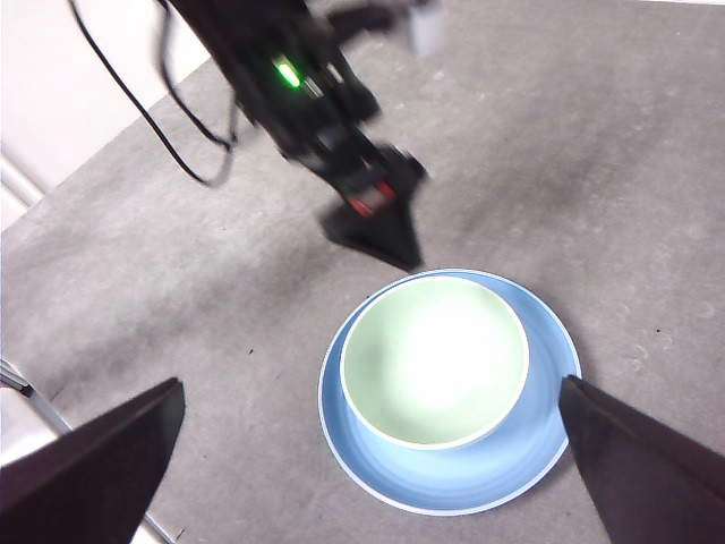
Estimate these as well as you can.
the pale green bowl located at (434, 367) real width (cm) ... 14
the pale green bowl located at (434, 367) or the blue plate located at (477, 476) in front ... blue plate
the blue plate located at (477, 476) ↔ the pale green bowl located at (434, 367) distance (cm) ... 9
